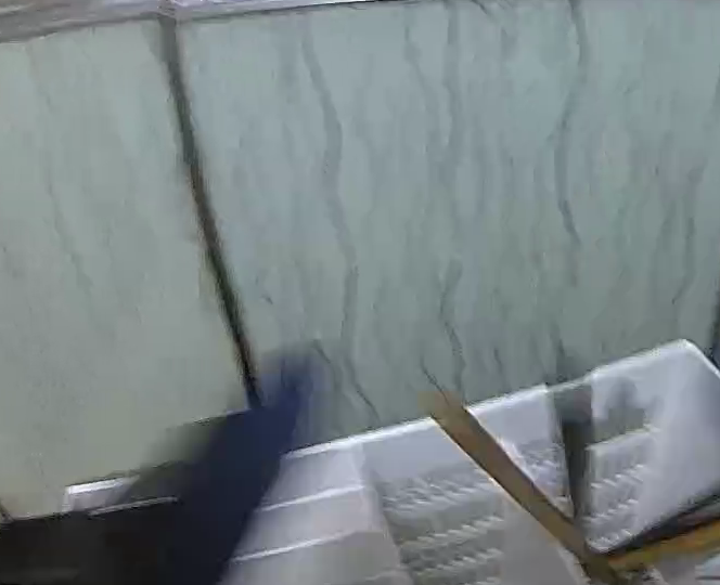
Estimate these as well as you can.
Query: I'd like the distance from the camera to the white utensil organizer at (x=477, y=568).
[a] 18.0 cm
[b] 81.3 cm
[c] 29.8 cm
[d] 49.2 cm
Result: [c]
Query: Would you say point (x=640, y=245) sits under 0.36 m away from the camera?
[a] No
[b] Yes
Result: [a]
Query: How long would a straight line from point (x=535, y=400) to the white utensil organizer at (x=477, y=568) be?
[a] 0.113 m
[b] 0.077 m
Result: [a]
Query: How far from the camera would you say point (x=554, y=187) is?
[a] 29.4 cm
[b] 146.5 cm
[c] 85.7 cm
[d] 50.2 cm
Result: [d]
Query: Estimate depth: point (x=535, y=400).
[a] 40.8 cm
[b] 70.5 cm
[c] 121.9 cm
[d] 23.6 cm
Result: [d]
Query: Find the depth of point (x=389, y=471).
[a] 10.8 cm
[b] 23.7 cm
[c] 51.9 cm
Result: [b]
